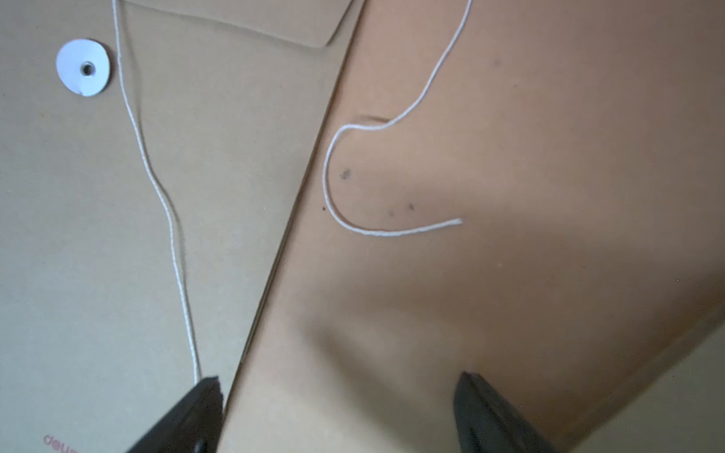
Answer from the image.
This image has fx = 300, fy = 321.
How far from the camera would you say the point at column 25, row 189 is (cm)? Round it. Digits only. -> 15
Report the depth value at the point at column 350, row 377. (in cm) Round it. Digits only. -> 11
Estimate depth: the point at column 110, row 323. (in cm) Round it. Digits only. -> 14
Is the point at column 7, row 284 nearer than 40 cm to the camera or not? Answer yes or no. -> yes
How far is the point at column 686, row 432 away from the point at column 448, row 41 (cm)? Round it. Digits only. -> 12
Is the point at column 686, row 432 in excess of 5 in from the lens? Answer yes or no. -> no
